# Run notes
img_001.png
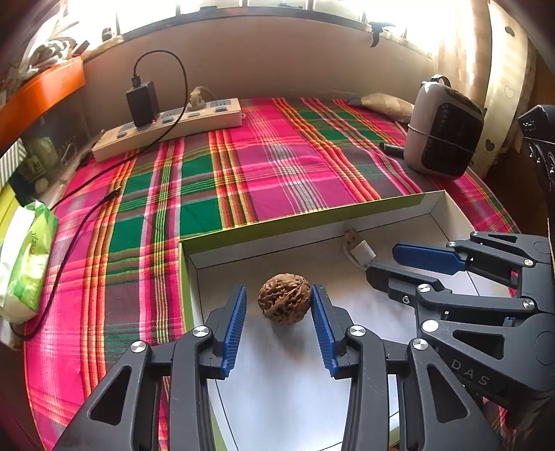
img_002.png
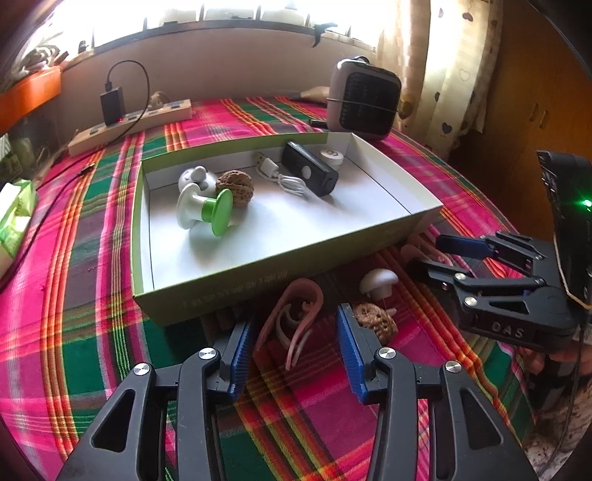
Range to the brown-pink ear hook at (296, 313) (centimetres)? Around 12.5 centimeters
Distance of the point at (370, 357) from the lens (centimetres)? Around 7.5 centimeters
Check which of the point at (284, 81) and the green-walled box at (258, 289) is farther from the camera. The point at (284, 81)
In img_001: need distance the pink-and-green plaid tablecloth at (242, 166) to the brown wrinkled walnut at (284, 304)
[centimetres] Around 16.1 centimeters
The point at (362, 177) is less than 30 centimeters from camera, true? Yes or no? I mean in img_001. Yes
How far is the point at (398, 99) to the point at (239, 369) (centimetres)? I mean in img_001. Around 52.9 centimeters
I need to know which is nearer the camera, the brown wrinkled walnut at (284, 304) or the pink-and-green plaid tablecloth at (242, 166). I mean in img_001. The brown wrinkled walnut
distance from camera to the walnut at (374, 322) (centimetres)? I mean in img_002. Around 10.8 centimeters
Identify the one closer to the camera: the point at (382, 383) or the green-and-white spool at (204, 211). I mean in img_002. The point at (382, 383)
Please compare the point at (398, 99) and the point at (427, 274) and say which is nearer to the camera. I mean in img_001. The point at (427, 274)
